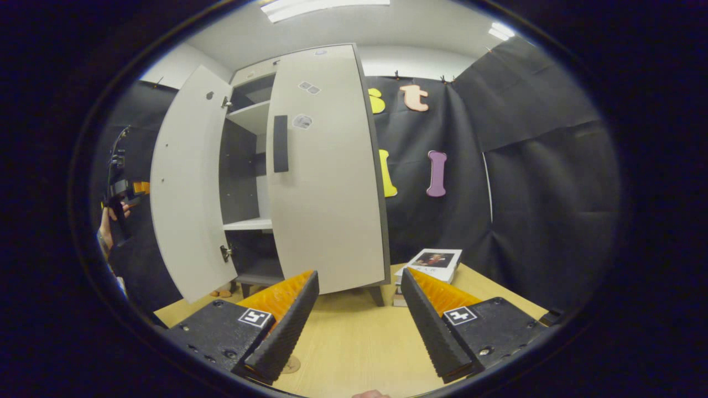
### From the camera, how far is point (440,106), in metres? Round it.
0.92 metres

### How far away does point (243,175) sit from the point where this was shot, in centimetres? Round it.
64 centimetres

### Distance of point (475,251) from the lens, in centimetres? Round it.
93 centimetres

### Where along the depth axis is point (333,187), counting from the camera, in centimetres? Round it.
41 centimetres

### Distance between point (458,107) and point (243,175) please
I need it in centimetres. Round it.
135 centimetres

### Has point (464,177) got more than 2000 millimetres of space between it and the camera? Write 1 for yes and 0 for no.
0

